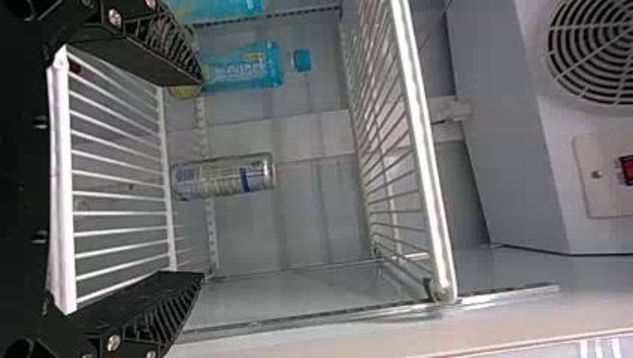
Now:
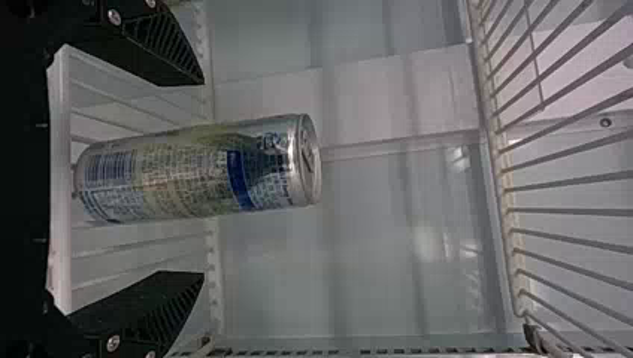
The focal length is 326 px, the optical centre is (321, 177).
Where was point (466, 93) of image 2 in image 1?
[348, 135]
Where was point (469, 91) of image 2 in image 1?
[350, 134]
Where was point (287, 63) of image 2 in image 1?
[252, 115]
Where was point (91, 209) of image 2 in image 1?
[177, 193]
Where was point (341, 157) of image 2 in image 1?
[285, 168]
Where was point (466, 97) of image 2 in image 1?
[348, 137]
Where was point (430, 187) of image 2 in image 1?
[332, 183]
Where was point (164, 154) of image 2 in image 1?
[212, 169]
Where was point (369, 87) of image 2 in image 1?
[299, 130]
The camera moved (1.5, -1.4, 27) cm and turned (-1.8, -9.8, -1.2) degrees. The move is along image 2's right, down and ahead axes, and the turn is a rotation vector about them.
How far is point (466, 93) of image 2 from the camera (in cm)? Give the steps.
Match in image 1: (348, 135)
Lens distortion: small
Without the rotation = (348, 135) rotated by (1.8, 9.8, 1.2) degrees = (407, 124)
Shift in x = 407 - 466 = -59 px
Pixels from centre = 407 - 321 = 86 px
Depth = (focal length * move right - pixels from centre * move ahead) / shift = (326 * 1.5 - 86 * 27) / (-59) = (489 - 2322) / (-59) = -1833 / (-59) = 31.1 cm
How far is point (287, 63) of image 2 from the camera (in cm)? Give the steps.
Match in image 1: (252, 115)
Lens distortion: small
Without the rotation = (252, 115) rotated by (1.8, 9.8, 1.2) degrees = (310, 105)
Shift in y = 105 - 63 = 42 px
Pixels from centre = 105 - 177 = -72 px
Depth = (focal length * move down - pixels from centre * move ahead) / shift = (326 * (-1.4) - (-72) * 27) / 42 = (-456.4 - (-1944)) / 42 = 1487.6 / 42 = 35.4 cm
